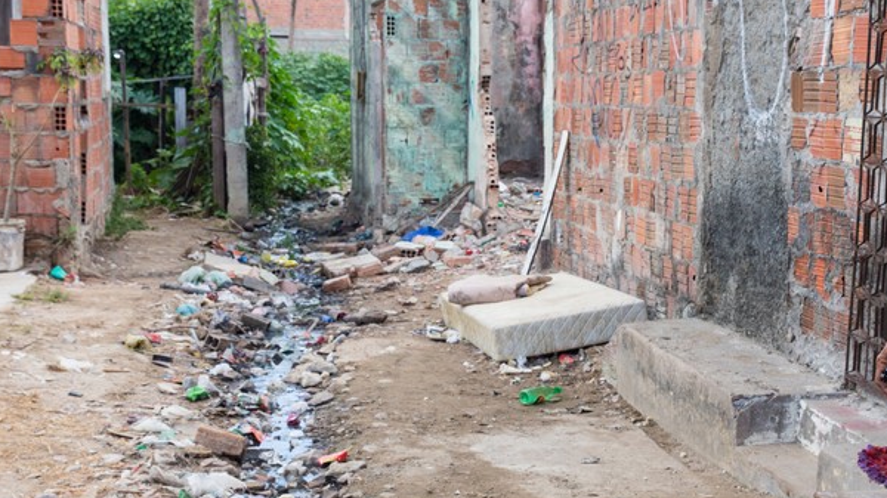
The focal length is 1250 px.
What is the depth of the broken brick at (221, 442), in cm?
622.7
